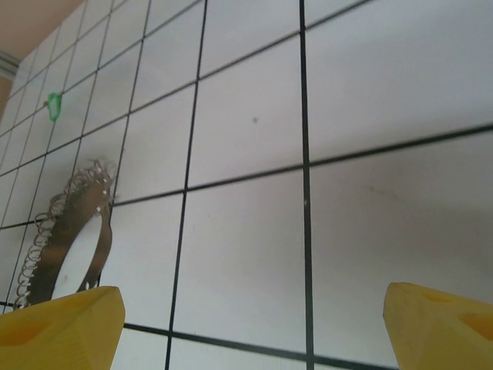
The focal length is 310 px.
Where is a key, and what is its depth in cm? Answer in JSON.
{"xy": [54, 104], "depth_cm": 45.2}
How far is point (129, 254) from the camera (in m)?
0.251
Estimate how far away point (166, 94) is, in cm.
28.8
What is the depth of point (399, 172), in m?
0.145
